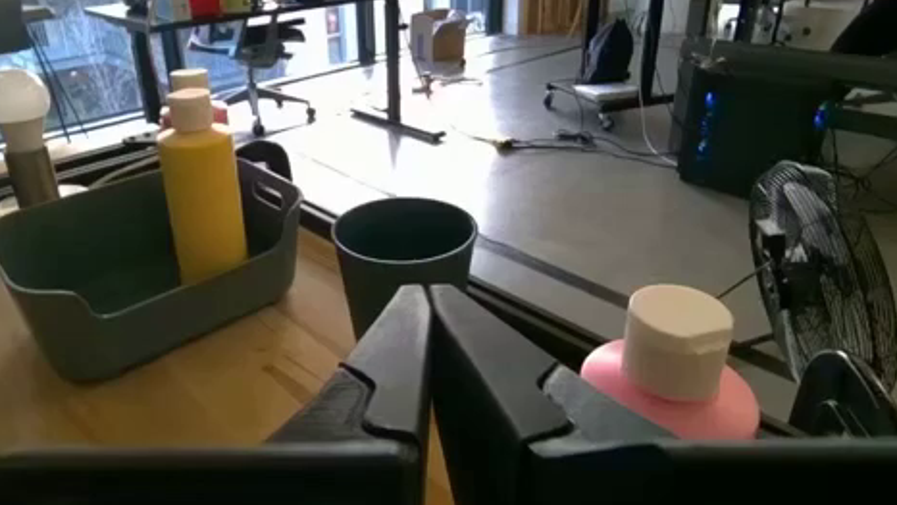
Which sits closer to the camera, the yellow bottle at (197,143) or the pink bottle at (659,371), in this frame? pink bottle
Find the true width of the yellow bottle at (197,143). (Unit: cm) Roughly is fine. 5
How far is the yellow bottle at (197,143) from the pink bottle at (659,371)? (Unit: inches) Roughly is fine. 12
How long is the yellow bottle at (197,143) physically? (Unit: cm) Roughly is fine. 13
